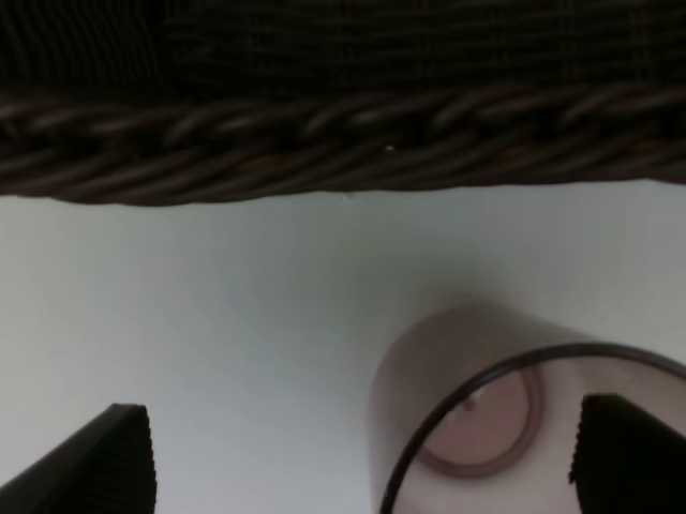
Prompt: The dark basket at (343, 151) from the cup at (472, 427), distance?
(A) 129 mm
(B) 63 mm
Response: A

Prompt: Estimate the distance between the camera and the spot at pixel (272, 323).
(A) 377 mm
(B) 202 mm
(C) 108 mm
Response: B

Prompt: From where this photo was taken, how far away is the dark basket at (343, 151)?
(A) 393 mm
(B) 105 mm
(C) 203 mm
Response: B

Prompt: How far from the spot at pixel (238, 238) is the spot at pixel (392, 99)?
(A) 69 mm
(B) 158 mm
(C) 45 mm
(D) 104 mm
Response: D

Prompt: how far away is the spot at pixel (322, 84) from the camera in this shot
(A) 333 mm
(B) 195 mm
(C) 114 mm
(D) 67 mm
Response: B

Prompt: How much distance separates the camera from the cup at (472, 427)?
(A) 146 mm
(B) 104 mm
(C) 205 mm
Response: C

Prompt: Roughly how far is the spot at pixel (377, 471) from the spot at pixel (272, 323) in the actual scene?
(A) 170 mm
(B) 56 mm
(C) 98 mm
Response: B

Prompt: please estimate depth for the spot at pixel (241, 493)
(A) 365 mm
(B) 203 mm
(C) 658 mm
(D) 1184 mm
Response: B

